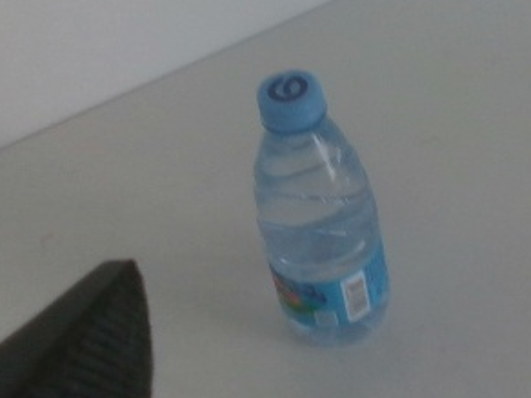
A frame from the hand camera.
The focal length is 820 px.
Q1. Hey, how wide's the bottle? Answer in m. Answer in a sentence.
A1. The breadth of the bottle is about 0.060 m.

